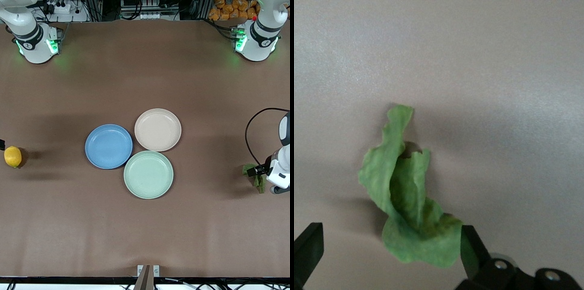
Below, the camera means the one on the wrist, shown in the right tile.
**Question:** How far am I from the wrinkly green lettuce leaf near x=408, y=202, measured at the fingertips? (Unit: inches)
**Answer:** roughly 1.0 in

